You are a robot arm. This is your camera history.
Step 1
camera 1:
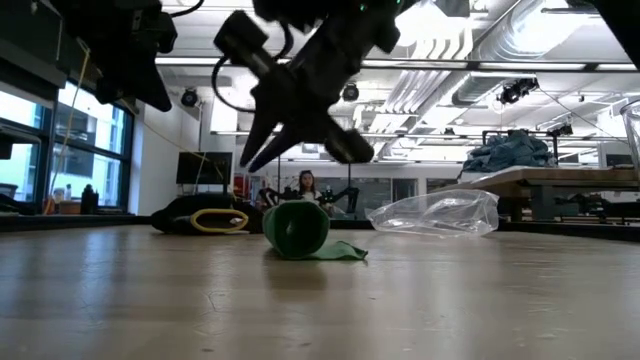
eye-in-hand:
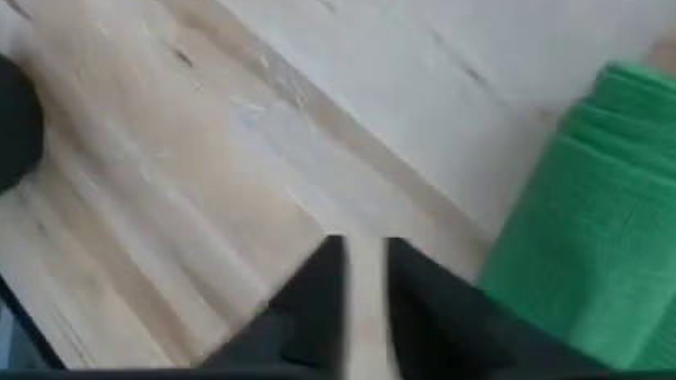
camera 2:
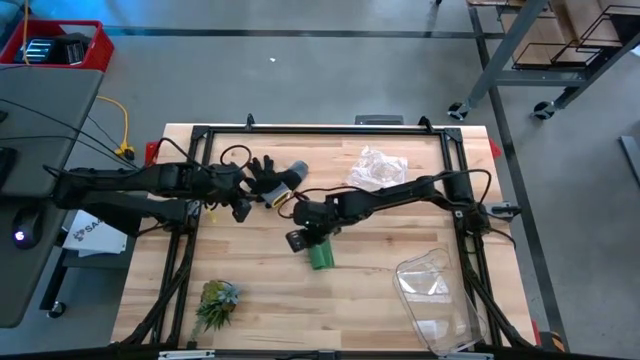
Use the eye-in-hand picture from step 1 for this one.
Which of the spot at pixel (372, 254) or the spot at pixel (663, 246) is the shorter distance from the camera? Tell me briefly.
I'd say the spot at pixel (663, 246).
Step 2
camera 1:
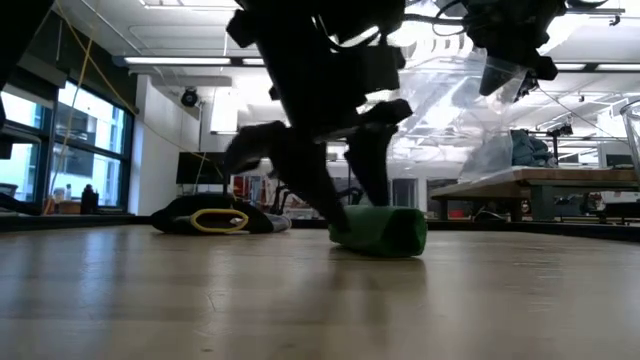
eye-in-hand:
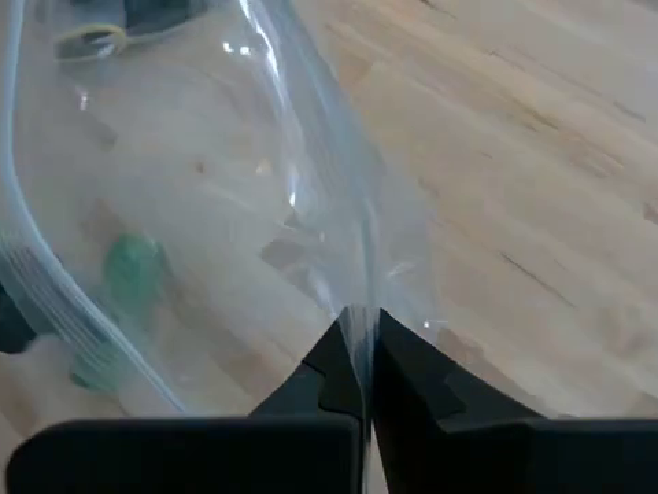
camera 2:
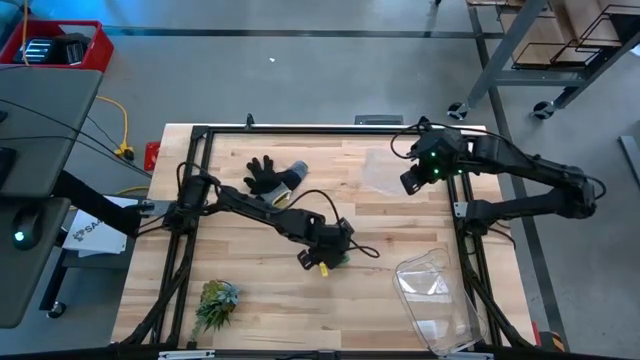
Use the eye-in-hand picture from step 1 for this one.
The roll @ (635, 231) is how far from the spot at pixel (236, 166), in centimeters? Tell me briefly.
roughly 14.9 centimetres
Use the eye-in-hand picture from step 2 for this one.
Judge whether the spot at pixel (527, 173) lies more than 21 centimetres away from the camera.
Yes
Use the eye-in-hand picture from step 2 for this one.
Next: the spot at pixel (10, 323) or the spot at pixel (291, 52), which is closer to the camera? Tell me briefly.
The spot at pixel (10, 323), it seems.
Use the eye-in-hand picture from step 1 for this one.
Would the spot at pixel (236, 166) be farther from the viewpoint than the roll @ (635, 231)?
Yes
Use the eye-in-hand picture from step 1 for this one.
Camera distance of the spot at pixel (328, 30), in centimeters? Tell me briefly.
Approximately 18.3 centimetres.
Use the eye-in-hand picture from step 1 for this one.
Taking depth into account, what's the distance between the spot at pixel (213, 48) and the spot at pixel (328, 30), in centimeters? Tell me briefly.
5.6 centimetres
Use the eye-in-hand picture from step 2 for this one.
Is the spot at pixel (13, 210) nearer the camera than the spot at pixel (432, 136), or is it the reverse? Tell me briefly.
The spot at pixel (432, 136), I think.
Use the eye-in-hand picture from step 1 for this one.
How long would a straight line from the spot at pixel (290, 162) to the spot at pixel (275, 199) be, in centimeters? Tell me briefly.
Approximately 1.8 centimetres.
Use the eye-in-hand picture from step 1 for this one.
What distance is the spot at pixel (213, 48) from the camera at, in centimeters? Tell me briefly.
21.3 centimetres.
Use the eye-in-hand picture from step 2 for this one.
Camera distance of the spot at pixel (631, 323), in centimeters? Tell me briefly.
The depth is 27.1 centimetres.
